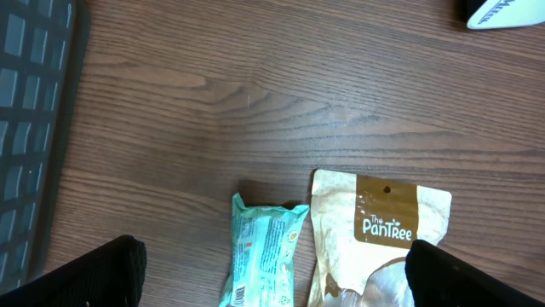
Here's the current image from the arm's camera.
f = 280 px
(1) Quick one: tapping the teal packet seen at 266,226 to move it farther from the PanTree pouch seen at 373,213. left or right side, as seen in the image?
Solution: right
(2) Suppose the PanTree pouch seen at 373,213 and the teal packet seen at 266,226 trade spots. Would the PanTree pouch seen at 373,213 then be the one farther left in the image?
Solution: yes
